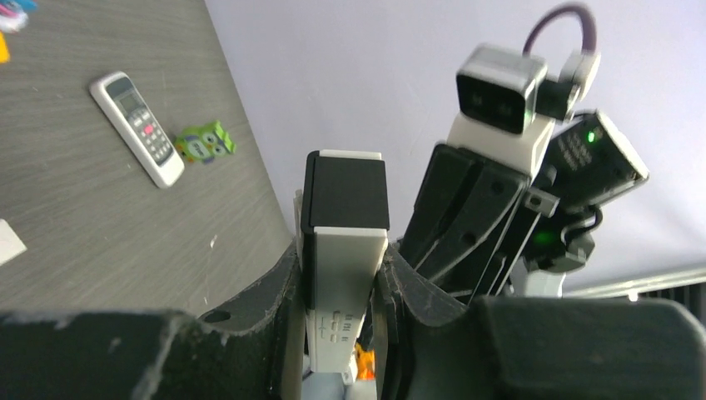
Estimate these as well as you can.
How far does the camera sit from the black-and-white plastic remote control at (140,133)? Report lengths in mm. 408 millimetres.
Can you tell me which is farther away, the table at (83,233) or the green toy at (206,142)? The green toy.
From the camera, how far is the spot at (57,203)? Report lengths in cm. 31.1 centimetres.
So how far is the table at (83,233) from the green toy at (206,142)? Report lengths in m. 0.200 metres.
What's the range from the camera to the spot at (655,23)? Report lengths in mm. 670 millimetres.
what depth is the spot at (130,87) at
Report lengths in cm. 41.0 centimetres.
